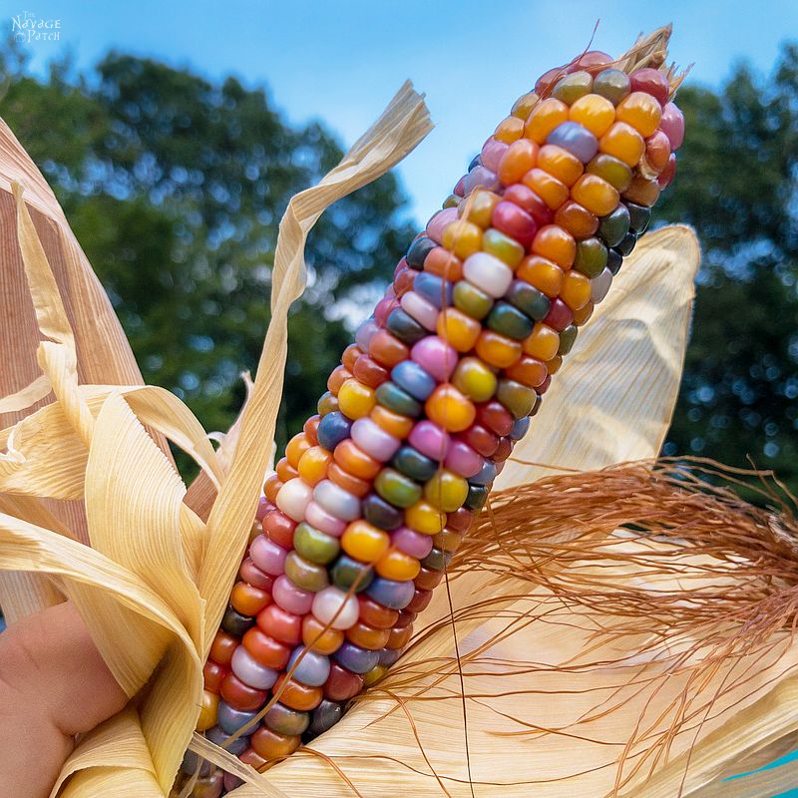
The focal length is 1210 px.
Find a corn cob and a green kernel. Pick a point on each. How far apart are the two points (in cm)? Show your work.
Corn cob: at (433, 405), depth ~ 20.9 cm
Green kernel: at (510, 321), depth ~ 20.7 cm
Difference across the image ~ 1.9 cm
Depth difference = 20.9 - 20.7 = 0.2 cm
Straight-line distance = sqrt(difference across the image**2 + depth difference**2) = sqrt(1.9**2 + 0.2**2) = 1.9 cm
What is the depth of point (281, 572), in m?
0.22
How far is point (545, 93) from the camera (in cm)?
21.8
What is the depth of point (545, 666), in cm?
25.1
